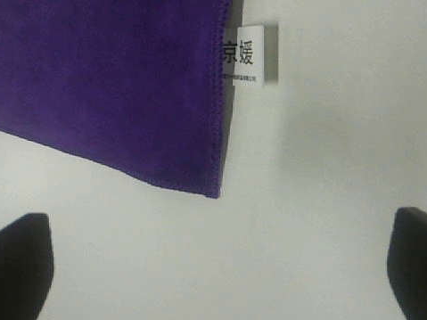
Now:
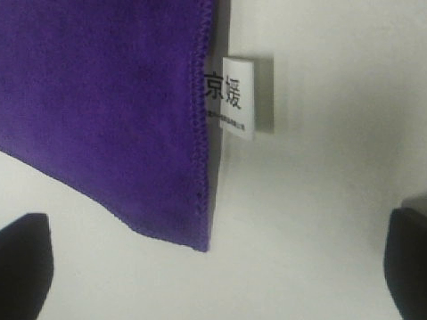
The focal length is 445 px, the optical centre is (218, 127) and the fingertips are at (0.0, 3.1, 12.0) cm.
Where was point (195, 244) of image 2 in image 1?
[208, 191]
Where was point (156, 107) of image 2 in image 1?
[178, 75]
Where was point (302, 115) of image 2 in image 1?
[303, 66]
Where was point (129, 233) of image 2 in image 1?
[145, 191]
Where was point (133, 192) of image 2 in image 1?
[151, 153]
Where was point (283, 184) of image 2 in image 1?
[284, 126]
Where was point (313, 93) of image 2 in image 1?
[313, 48]
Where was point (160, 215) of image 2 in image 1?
[178, 167]
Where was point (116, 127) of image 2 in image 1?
[140, 98]
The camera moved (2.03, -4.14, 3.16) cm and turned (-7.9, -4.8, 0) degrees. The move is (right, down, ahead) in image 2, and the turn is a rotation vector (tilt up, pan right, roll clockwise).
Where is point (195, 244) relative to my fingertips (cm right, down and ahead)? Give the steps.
In image 1: (208, 191)
Lens distortion: small
With the camera's turn undone = (208, 191) rotated by (7.9, 4.8, 0) degrees = (245, 129)
Disparity in y = 129 - 244 = -115 px
Pixels from centre = 129 - 127 = 2 px
Depth = (focal length · move down - pixels from centre · move ahead) / disparity = (445 · (-4.14) - 2 · 3.16) / (-115) = (-1842.3 - 6.32) / (-115) = -1848.62 / (-115) = 16.1 cm
Right of the camera = (x - centre x) · depth / focal length = (195 - 218) · 16.1 / 445 = -0.8 cm
Down from the camera = (y - centre y) · depth / focal length = (244 - 127) · 16.1 / 445 = 4.2 cm
From the fingertips = (right, down, depth) - fingertips = (-0.8, 4.2, 16.1) - (0.0, 3.1, 12.0) = (-0.8, 1.1, 4.1) cm
If I closed now, would that point be between the fingertips? no
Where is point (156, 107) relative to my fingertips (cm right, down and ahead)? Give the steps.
In image 1: (178, 75)
Lens distortion: small
With the camera's turn undone = (178, 75) rotated by (7.9, 4.8, 0) degrees = (215, 12)
Disparity in y = 12 - 107 = -95 px
Pixels from centre = 12 - 127 = -115 px
Depth = (focal length · move down - pixels from centre · move ahead) / disparity = (445 · (-4.14) - (-115) · 3.16) / (-95) = (-1842.3 - (-363.4)) / (-95) = -1478.9 / (-95) = 15.6 cm
Right of the camera = (x - centre x) · depth / focal length = (156 - 218) · 15.6 / 445 = -2.2 cm
Down from the camera = (y - centre y) · depth / focal length = (107 - 127) · 15.6 / 445 = -0.7 cm
From the fingertips = (right, down, depth) - fingertips = (-2.2, -0.7, 15.6) - (0.0, 3.1, 12.0) = (-2.2, -3.8, 3.6) cm
If I closed now, would that point be between the fingertips? no
